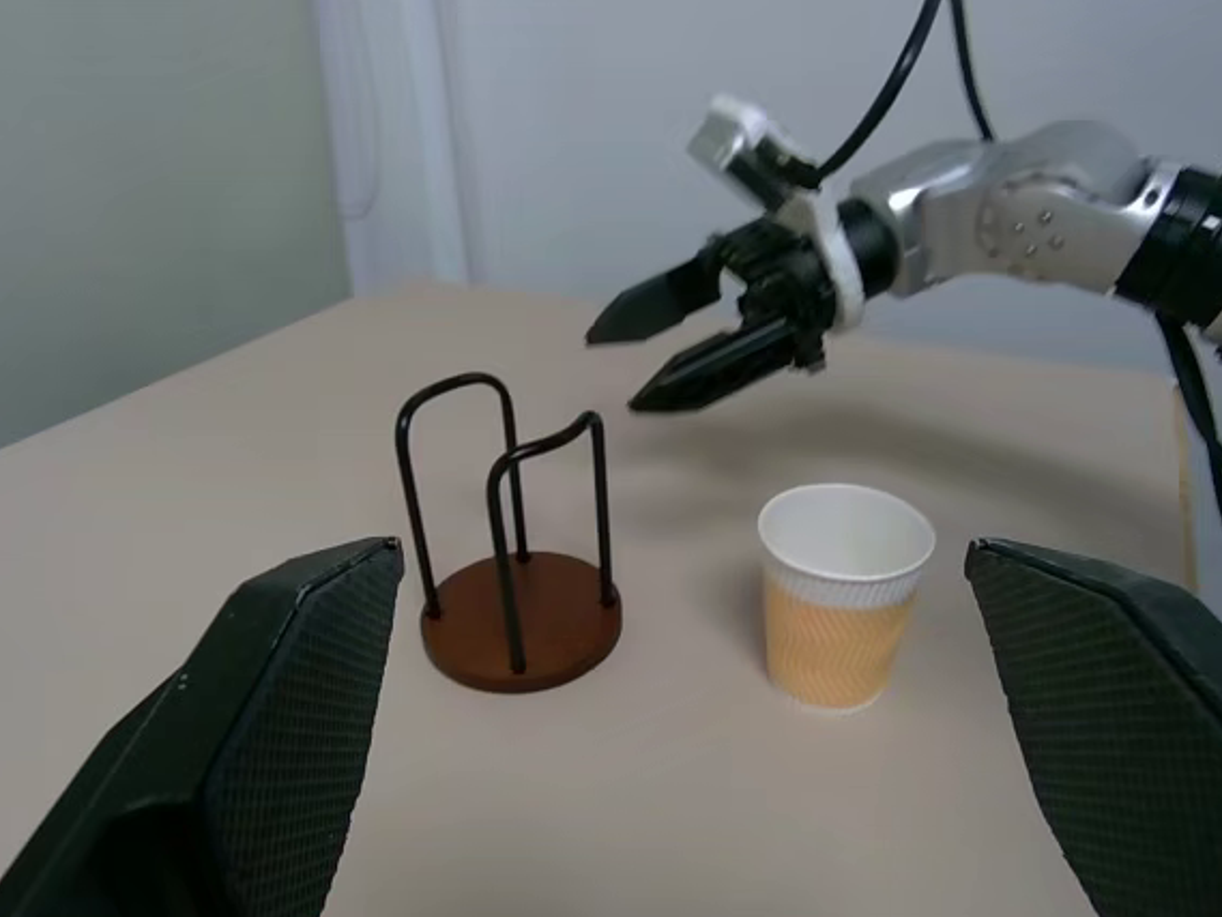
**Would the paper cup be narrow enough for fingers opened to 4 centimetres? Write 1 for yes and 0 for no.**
0

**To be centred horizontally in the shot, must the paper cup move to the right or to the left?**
left

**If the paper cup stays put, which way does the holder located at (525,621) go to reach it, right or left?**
right

